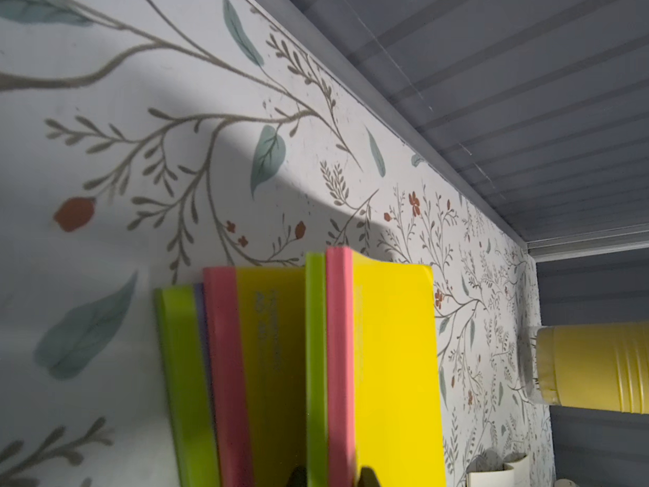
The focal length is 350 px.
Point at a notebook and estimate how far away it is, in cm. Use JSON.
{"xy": [181, 301], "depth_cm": 10.6}
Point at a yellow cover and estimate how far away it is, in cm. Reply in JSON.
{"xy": [265, 327], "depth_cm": 11.5}
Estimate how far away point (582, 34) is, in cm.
23.7
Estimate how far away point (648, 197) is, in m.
0.535
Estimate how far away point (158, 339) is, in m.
0.107
